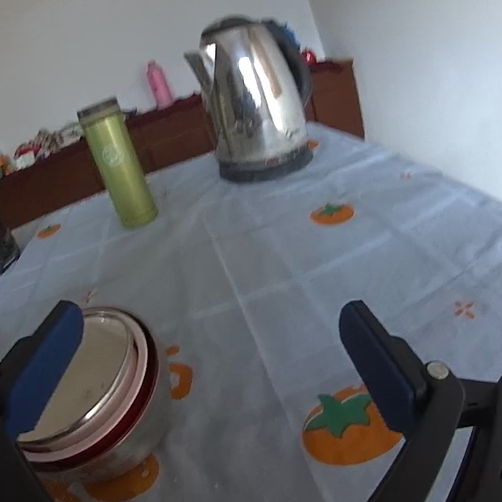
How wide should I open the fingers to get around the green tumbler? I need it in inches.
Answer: 2.2in
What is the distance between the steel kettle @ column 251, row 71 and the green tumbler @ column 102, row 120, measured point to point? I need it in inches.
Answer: 8.6in
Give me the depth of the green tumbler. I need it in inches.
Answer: 15.4in
